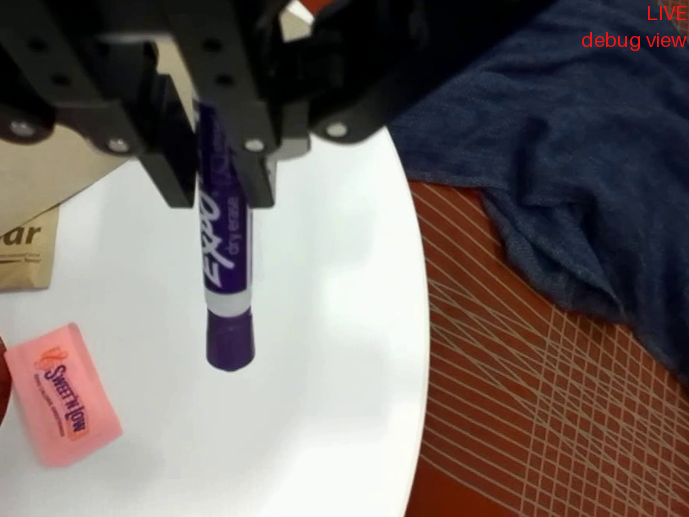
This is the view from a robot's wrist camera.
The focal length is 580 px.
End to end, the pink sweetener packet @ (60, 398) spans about 63 mm.
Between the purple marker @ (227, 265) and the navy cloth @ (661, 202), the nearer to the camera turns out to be the purple marker.
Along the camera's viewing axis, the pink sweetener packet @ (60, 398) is 276 mm out.
